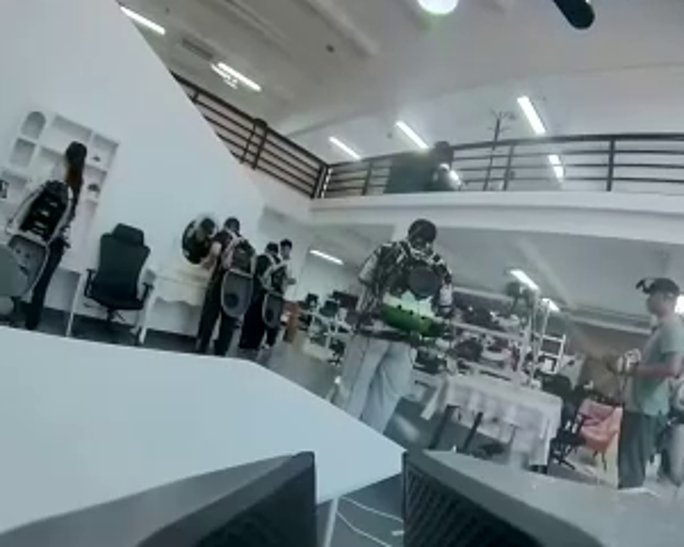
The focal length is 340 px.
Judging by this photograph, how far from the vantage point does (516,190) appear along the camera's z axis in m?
3.480

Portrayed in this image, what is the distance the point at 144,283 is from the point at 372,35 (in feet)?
15.162

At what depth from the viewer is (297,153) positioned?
5777 millimetres

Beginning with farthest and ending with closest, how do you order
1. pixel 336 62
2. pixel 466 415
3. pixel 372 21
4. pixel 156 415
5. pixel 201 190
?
pixel 336 62 → pixel 372 21 → pixel 201 190 → pixel 466 415 → pixel 156 415

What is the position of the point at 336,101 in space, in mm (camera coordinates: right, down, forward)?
(-107, -2903, 5459)

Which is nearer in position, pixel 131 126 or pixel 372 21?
pixel 131 126

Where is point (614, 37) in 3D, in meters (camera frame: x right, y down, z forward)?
(3.140, -2.805, 2.900)

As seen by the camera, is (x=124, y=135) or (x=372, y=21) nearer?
(x=124, y=135)

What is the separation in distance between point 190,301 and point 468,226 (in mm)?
3202

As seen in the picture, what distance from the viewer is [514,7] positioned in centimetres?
346.3

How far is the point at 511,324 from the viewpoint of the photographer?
11.182ft

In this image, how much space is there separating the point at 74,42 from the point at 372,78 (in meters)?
4.038

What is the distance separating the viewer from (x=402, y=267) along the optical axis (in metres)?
1.783

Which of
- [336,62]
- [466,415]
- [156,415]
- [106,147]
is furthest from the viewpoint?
[336,62]

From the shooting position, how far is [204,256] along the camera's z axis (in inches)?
136.92

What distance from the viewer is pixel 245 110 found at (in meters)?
5.251

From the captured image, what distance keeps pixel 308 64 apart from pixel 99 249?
4653 millimetres

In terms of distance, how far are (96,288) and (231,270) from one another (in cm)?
124.2

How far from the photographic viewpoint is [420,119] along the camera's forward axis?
4.860 m

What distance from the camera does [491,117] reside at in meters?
4.199

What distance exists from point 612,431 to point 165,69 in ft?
21.707

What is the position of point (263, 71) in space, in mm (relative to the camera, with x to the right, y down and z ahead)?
(-1368, -3497, 5426)
